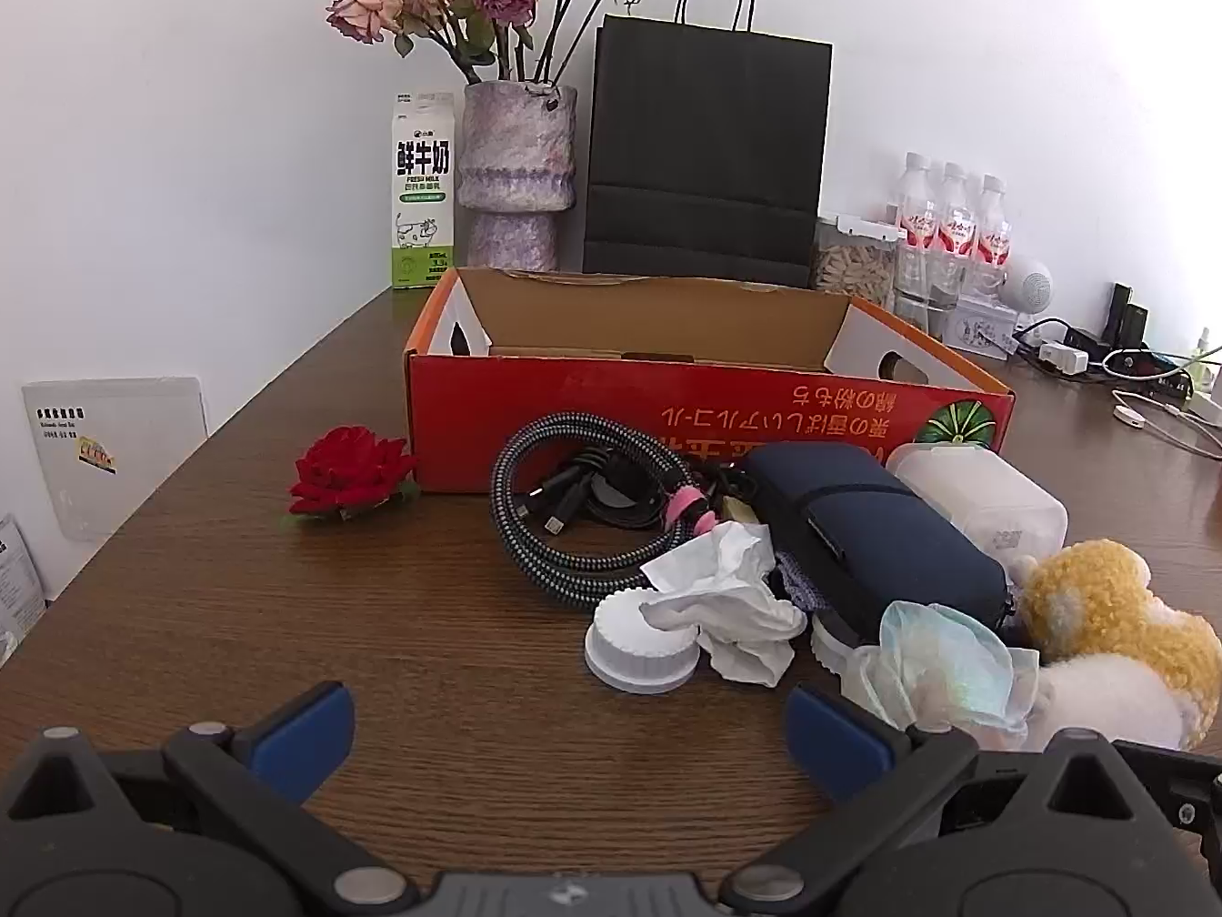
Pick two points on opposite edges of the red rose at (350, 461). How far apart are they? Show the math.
Actual size ≈ 4.1 cm
Edge pixels: (350, 426), (350, 515)
Apparent size = 515 - 426 = 89 px
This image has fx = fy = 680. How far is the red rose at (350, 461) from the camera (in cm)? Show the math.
Depth = focal length * actual size / apparent size = 680 * 4.1 / 89 = 31.3 cm
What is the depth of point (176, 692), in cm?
20.6
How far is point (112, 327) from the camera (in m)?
0.87
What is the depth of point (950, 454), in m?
0.29
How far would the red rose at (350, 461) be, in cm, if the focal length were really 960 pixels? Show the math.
Depth = focal length * actual size / apparent size = 960 * 4.1 / 89 = 44.2 cm
